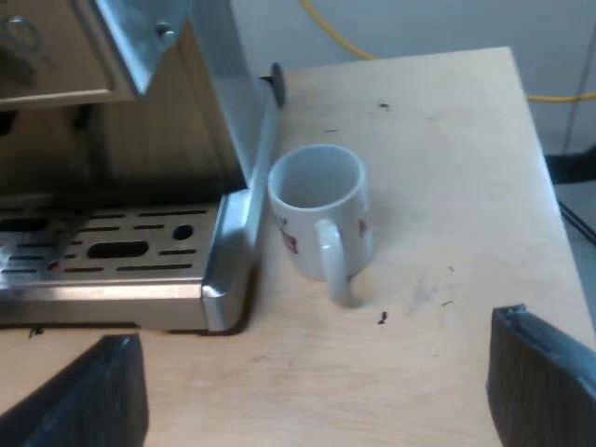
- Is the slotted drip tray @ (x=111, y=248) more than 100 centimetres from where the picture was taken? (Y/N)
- N
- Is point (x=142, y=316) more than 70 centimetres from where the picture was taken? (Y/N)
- N
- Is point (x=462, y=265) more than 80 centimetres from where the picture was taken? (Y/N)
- N
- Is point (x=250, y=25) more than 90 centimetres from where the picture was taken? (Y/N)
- Y
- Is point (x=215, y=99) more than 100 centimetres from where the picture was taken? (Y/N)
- N
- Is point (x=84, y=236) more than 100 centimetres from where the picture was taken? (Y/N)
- N
